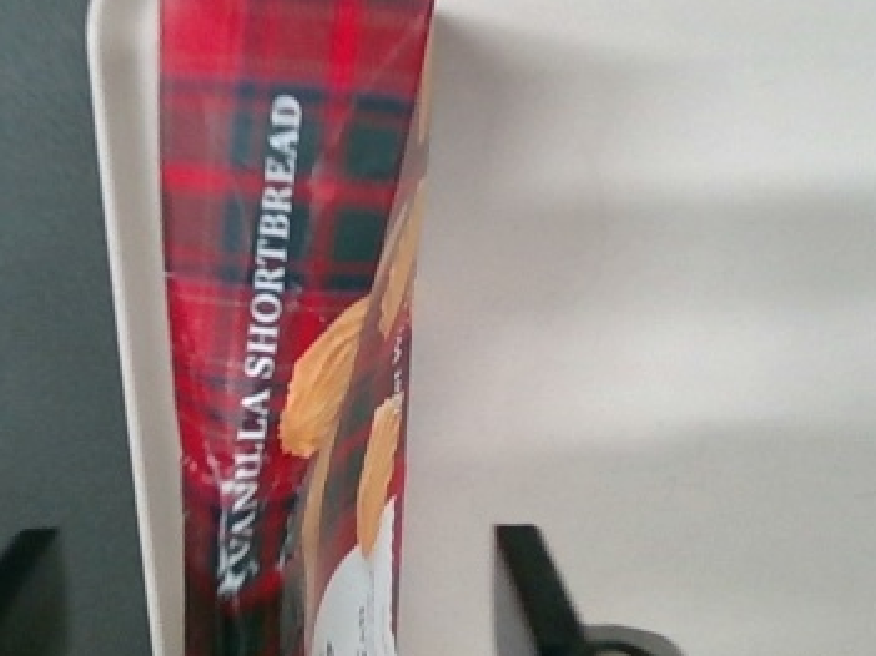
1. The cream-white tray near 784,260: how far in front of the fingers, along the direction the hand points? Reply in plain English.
For the fingertips to be even with the cream-white tray near 784,260, the arm must advance 8.2 cm.
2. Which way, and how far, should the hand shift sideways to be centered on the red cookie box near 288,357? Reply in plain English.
Centering the tool tip on the red cookie box near 288,357 calls for a sideways translation of 0.4 cm to the right.
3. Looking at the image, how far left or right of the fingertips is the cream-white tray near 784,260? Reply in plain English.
The sideways correction needed to align the end effector with the cream-white tray near 784,260 is 12.2 cm to the right.
